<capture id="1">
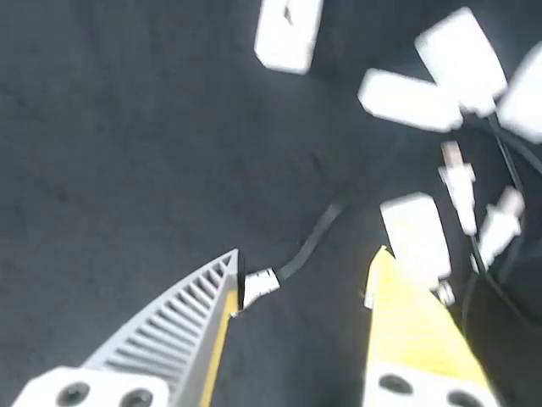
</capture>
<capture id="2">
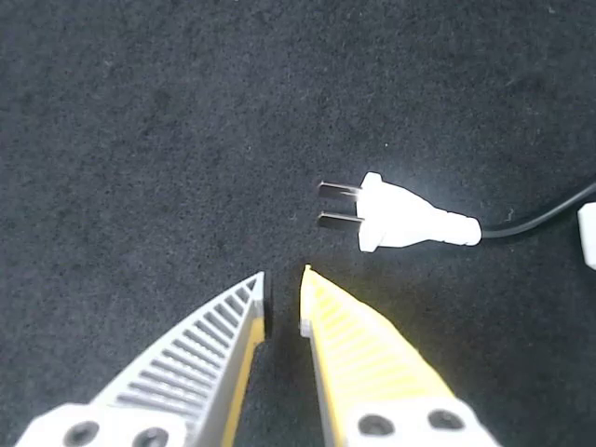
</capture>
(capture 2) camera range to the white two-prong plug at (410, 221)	131 millimetres
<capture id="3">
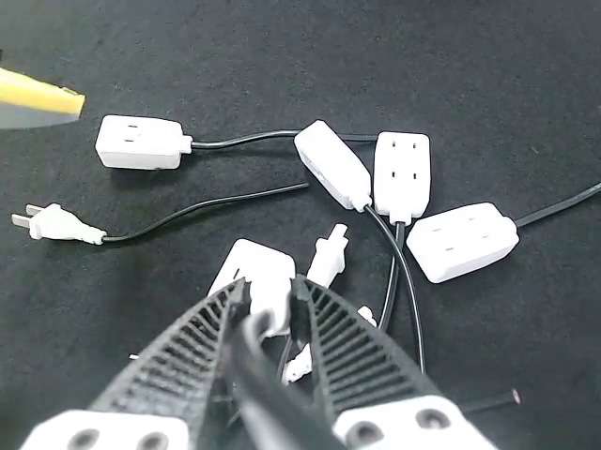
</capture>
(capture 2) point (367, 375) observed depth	87 millimetres
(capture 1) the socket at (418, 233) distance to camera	241 millimetres
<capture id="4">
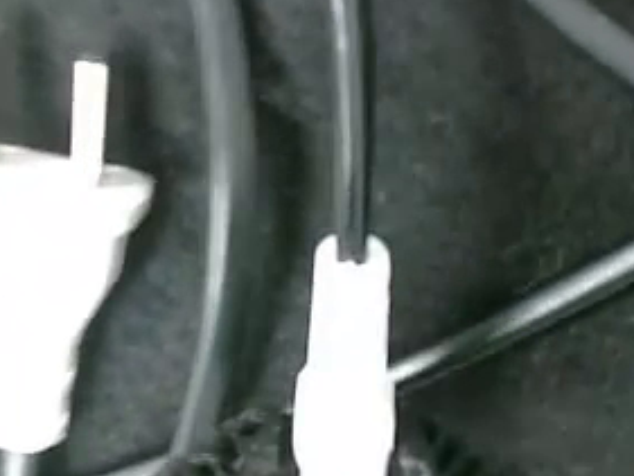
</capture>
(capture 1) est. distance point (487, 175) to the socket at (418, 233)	60 millimetres
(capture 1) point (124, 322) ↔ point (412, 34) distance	277 millimetres
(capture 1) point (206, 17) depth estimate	243 millimetres
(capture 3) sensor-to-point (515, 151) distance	254 millimetres
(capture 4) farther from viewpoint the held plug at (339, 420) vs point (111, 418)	Point (111, 418)
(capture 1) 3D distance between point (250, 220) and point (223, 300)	157 millimetres
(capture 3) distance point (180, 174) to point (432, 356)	177 millimetres
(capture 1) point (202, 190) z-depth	262 millimetres
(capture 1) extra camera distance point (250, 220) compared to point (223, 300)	157 millimetres
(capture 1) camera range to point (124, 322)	285 millimetres
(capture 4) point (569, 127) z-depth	116 millimetres
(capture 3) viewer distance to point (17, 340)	224 millimetres
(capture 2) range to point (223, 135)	148 millimetres
